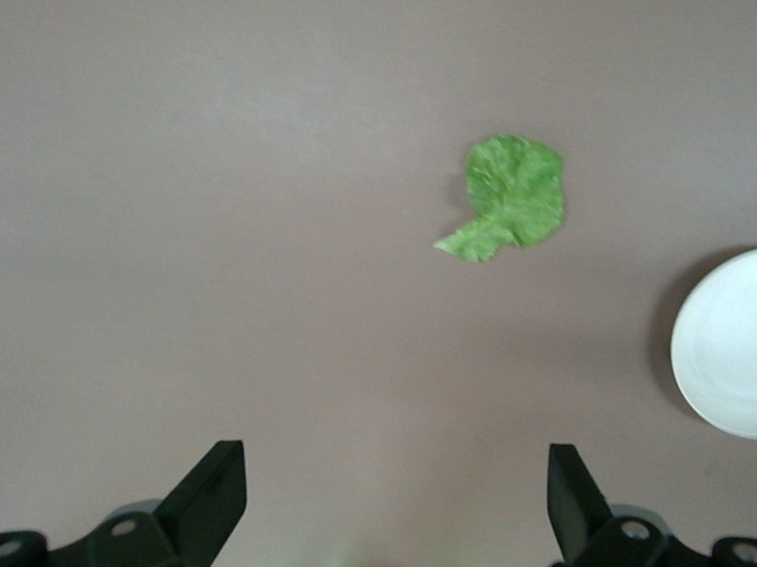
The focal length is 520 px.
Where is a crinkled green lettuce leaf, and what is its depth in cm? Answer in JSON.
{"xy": [513, 174], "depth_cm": 58.6}
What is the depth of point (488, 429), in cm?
65.3
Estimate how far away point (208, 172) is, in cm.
61.6
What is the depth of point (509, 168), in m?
0.585
